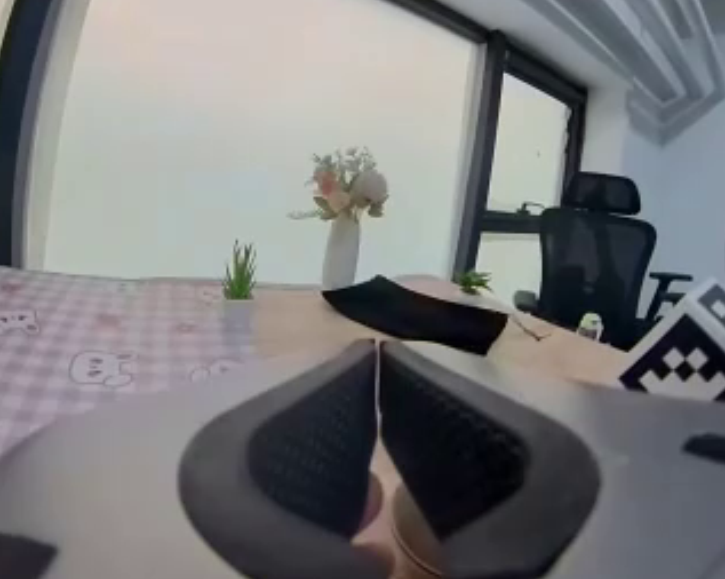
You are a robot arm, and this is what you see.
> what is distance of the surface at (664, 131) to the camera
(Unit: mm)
about 1994 mm
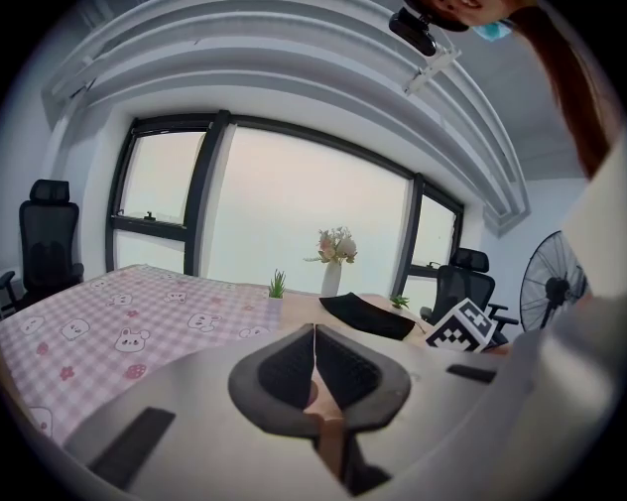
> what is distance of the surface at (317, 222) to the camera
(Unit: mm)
about 1088 mm
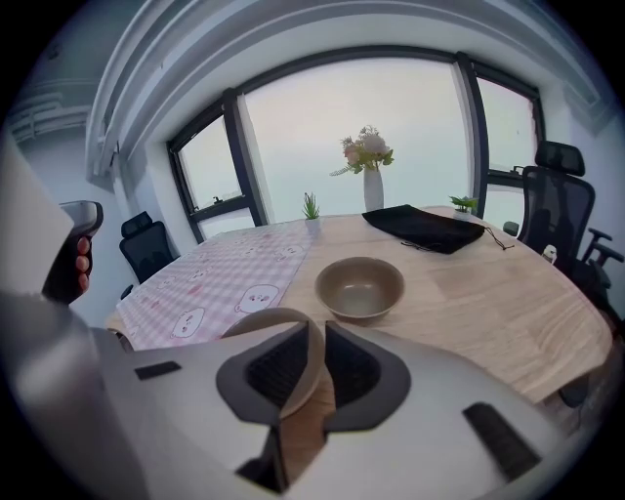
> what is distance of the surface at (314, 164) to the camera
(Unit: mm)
about 939 mm
